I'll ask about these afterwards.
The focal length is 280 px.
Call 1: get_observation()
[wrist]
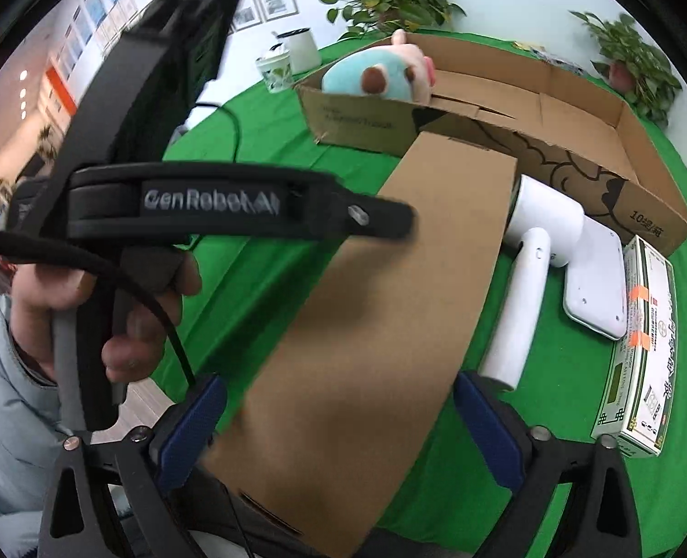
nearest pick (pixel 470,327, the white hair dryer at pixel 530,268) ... pixel 470,327
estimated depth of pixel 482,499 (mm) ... 116
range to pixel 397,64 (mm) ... 230
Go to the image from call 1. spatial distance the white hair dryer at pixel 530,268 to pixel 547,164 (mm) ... 115
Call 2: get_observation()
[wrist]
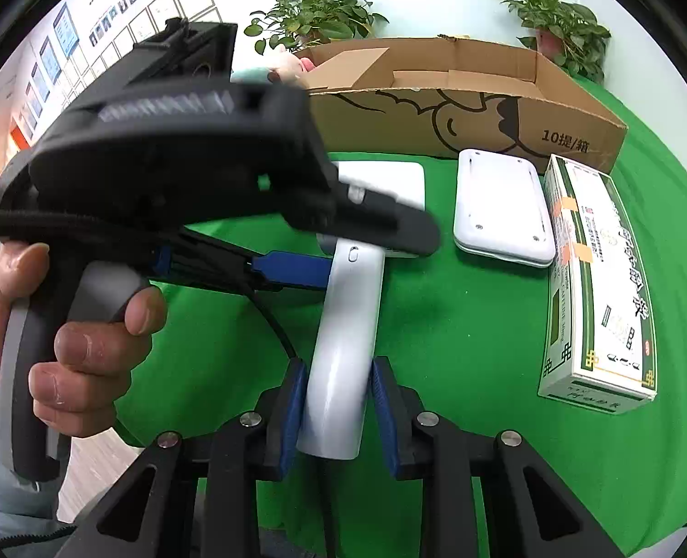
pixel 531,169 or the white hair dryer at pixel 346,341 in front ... white hair dryer at pixel 346,341
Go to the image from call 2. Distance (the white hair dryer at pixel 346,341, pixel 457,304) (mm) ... 72
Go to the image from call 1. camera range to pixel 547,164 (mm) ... 185
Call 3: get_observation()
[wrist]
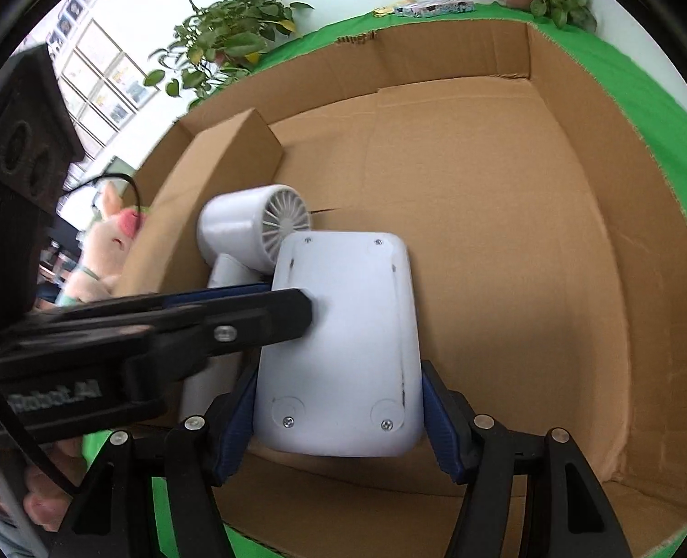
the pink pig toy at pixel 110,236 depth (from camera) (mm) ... 200
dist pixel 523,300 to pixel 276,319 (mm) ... 114
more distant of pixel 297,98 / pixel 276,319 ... pixel 297,98
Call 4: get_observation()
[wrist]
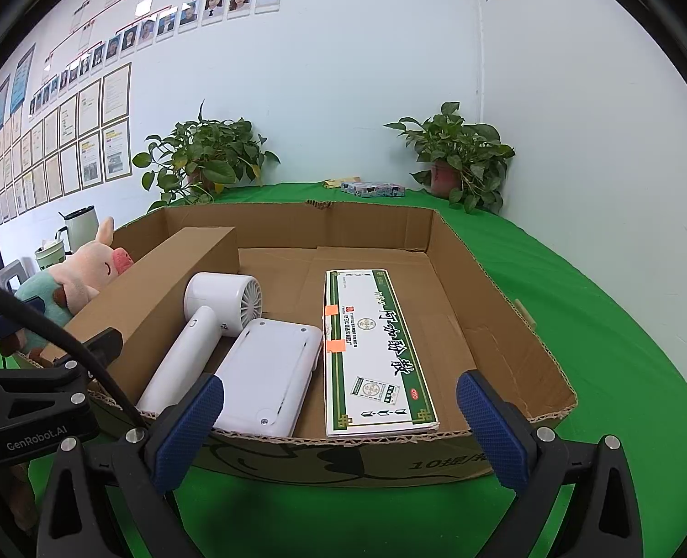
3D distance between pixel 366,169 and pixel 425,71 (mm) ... 493
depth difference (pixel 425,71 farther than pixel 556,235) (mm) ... 272
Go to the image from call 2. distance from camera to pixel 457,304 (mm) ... 148
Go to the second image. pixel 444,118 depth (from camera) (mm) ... 191
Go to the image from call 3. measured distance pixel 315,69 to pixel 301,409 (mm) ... 301
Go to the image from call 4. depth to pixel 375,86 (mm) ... 909
